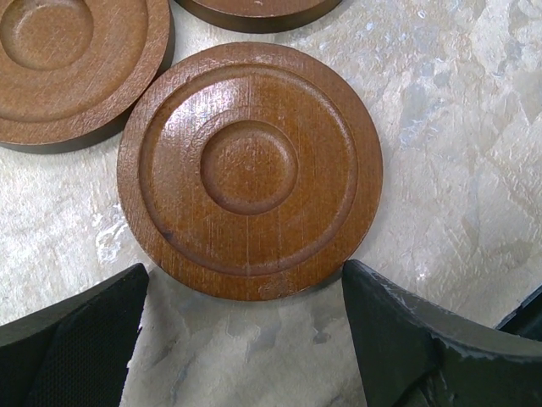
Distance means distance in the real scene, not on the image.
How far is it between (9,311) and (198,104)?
0.116 m

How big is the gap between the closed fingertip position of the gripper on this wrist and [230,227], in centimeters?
1.8

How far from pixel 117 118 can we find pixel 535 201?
0.612 ft

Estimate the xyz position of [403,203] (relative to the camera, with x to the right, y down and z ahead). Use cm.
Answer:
(5.8, 0.0, 16.0)

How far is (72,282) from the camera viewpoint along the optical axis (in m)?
0.149

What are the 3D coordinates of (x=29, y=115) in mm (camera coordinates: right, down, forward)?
(-100, -36, 149)

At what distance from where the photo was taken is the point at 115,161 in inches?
6.25

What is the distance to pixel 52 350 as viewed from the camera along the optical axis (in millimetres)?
78

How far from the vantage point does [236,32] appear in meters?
0.171

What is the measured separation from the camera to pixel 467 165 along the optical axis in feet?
0.539

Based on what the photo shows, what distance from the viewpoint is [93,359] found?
0.321ft

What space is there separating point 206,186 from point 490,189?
126 millimetres

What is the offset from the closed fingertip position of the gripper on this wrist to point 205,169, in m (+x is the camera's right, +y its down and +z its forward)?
(-0.018, -0.041, 0.005)

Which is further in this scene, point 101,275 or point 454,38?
point 454,38

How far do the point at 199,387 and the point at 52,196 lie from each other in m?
0.102

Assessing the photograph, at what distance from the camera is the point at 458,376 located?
0.211 feet

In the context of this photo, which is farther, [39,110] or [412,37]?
[412,37]

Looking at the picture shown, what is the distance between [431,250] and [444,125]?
58mm

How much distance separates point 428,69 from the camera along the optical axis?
17.2cm

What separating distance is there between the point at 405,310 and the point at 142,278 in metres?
0.096

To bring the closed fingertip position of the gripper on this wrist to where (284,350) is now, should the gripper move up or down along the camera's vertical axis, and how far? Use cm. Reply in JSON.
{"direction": "down", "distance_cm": 3.4}

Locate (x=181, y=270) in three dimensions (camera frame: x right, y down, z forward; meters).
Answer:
(-0.036, 0.026, 0.144)

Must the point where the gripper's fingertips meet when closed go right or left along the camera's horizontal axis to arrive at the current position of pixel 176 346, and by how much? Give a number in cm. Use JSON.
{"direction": "left", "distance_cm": 2.9}

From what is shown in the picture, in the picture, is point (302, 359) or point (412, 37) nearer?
point (302, 359)

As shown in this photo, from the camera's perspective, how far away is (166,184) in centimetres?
14.9
